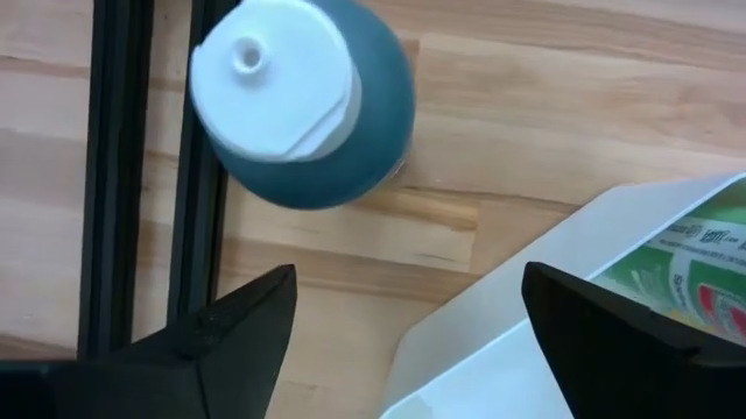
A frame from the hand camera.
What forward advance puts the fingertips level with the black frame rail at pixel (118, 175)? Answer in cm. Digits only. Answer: 11.0
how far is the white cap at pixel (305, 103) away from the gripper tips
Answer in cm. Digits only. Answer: 6.4
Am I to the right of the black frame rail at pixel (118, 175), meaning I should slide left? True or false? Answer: true
